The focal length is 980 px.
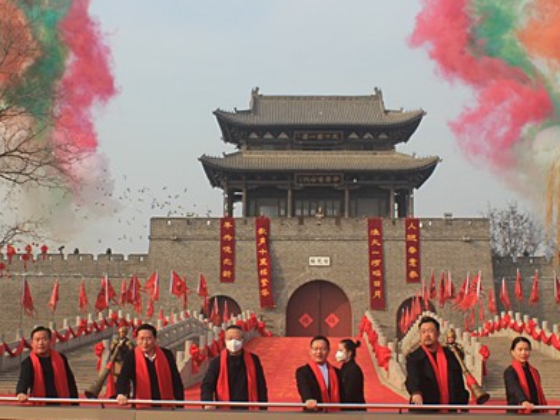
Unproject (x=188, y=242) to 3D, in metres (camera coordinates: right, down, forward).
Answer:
(-3.00, 1.08, 32.03)

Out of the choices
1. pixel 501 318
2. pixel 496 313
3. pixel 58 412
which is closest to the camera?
pixel 58 412

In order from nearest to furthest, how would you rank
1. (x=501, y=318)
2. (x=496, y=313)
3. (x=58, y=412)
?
(x=58, y=412) → (x=501, y=318) → (x=496, y=313)

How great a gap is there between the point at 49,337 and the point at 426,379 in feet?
7.48

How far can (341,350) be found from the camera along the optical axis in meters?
7.42

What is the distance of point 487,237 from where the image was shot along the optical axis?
105 ft

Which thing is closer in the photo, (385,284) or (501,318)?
(501,318)

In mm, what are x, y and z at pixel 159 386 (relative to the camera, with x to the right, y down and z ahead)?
(-736, 1076, 5997)

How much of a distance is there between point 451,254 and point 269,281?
5915 millimetres

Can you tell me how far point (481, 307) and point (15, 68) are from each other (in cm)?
1826

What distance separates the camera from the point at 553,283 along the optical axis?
31.6 metres

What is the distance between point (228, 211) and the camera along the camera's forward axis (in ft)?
118

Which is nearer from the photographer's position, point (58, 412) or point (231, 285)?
point (58, 412)

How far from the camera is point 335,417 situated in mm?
5067

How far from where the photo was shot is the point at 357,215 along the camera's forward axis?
3426 cm

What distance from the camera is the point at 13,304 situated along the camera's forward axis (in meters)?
31.5

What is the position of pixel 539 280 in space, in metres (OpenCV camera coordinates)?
(8.27, 2.24, 31.77)

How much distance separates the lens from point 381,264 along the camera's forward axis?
1245 inches

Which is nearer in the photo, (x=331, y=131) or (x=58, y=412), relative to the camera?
(x=58, y=412)

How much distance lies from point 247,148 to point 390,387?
20.4 metres

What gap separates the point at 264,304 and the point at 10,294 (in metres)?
8.26

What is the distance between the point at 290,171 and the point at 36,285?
938 cm

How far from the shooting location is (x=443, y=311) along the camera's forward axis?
30.9 metres
